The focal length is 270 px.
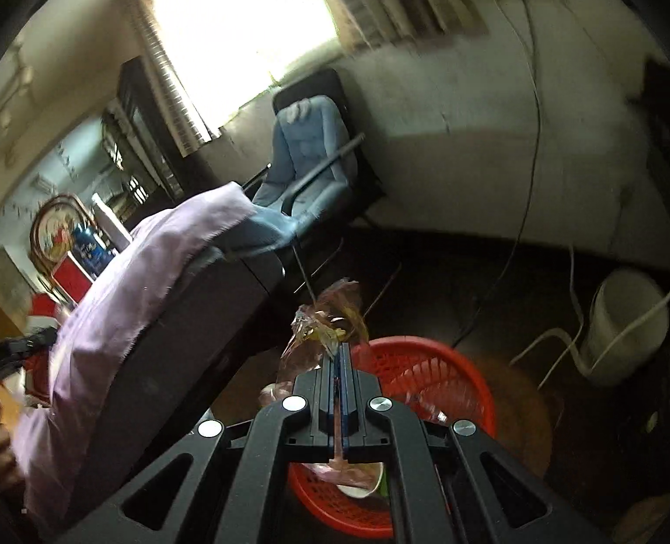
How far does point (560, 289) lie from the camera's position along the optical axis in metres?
0.717

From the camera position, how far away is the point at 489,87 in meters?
0.532

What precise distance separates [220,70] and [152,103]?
2.672 feet

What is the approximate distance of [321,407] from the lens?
0.081m

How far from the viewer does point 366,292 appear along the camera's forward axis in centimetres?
115.4

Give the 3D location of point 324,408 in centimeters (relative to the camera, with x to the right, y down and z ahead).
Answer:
(-0.3, 4.5, 8.0)

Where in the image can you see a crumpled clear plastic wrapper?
[329,322]

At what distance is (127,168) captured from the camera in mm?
2329

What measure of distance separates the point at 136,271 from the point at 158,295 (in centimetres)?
4.3

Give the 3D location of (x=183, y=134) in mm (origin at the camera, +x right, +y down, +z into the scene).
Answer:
(-862, -794, 1212)

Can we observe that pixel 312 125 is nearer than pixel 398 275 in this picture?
Yes

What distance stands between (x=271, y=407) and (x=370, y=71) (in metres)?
0.961

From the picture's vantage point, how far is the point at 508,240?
0.864 m

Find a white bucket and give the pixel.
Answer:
(622,322)

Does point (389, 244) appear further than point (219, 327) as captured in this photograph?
Yes

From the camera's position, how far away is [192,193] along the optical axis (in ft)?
5.916

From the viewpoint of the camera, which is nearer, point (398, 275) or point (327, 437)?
point (327, 437)

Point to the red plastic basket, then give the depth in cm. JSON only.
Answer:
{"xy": [439, 370], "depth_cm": 26.0}

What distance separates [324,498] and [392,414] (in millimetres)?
220

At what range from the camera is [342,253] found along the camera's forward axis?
1.437 meters
